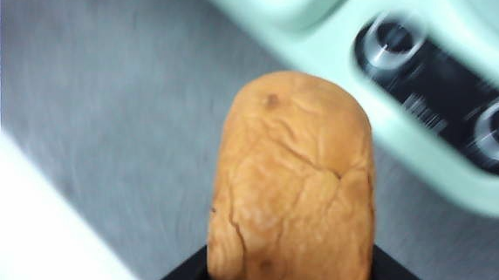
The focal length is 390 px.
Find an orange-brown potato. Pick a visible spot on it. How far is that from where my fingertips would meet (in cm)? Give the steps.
Where the fingertips would meet: pixel (289, 255), depth ≈ 12.3 cm
Orange-brown potato: pixel (291, 236), depth ≈ 8.9 cm
Forward = object depth − fingertip depth = 8.9 − 12.3 = -3.4 cm
Right of the fingertips ≈ 0.0 cm
Down from the fingertips ≈ -1.2 cm
Total distance = √(forward² + right² + down²) = √((-3.4)² + 0.0² + (-1.2)²) = 3.6 cm
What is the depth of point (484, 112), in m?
0.232
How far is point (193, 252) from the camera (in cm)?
32.4
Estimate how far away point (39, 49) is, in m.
0.386
